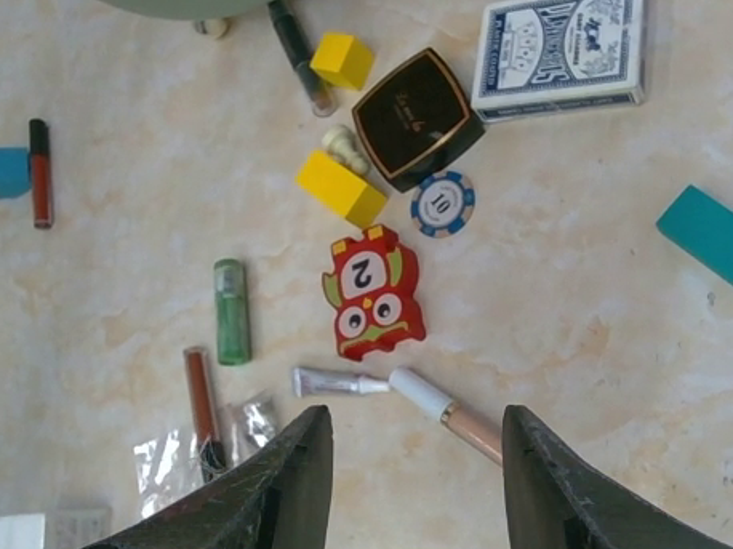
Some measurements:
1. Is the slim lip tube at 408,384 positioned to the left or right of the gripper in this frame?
left
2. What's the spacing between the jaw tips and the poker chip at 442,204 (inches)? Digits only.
10
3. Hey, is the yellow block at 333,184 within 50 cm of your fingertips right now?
yes
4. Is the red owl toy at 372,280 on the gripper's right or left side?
left
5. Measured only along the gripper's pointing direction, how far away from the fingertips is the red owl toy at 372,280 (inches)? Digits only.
7
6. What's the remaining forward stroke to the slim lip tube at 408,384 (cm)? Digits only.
13
